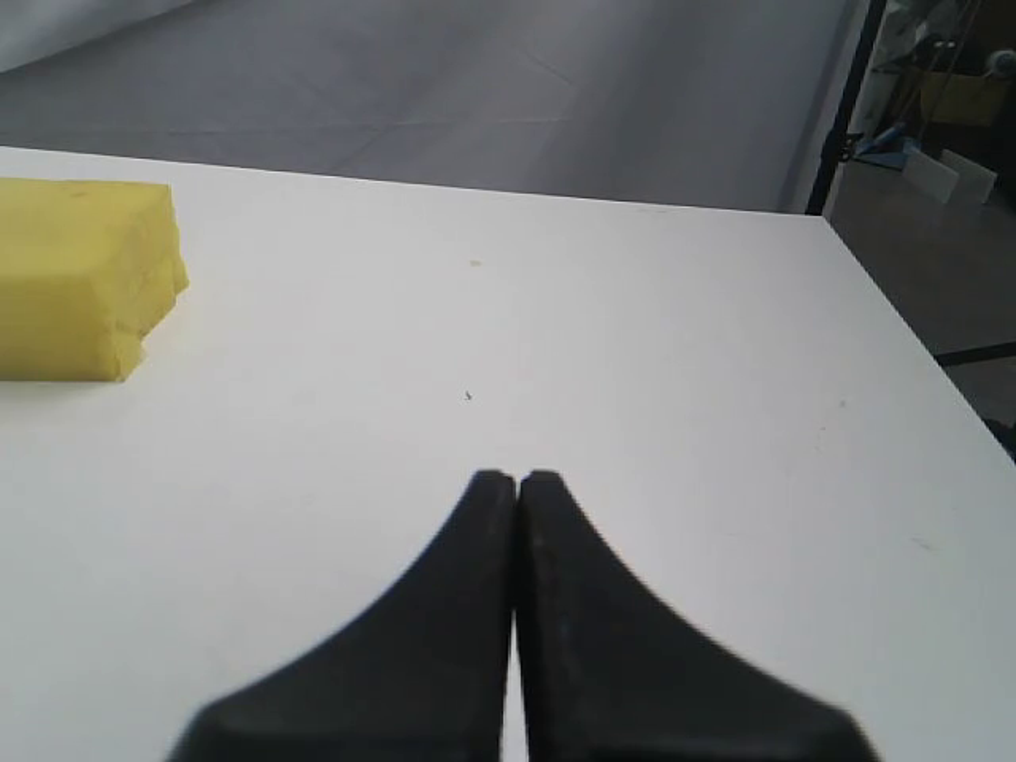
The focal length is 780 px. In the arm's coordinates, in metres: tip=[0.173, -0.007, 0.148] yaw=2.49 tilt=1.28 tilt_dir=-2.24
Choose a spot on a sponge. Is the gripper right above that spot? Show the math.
Sponge: at (80, 278)
Going straight down, the gripper lands: below the picture
Offset right in the picture ~ -0.196 m
Offset up in the picture ~ 0.250 m
Picture right, in the arm's axes = (cos(yaw), sin(yaw)) = (cos(2.49), sin(2.49)) = (-0.795, 0.606)
Picture up, in the arm's axes = (-sin(yaw), cos(yaw)) = (-0.606, -0.795)
Move = offset right * picture right + offset up * picture up = -0.196 * (-0.795, 0.606) + 0.250 * (-0.606, -0.795) = (0.004, -0.318) m
Goal = tip + move = (0.173, -0.007) + (0.004, -0.318) = (0.177, -0.325) m
Length of the move = sqrt(0.004**2 + (-0.318)**2) = 0.318 m
Lined up (within 0.02 m)? 0.318 >= 0.02, so no
